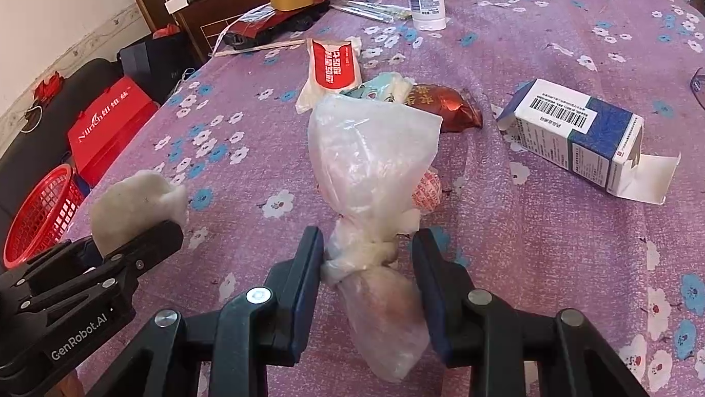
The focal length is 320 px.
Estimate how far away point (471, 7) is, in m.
0.397
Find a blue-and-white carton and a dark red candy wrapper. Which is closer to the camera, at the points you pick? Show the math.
Blue-and-white carton: pixel (589, 136), depth ≈ 13.6 cm
Dark red candy wrapper: pixel (435, 99), depth ≈ 21.5 cm
Depths: 13.6 < 21.5
Closer: blue-and-white carton
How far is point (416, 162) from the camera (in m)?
0.110
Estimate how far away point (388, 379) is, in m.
0.093
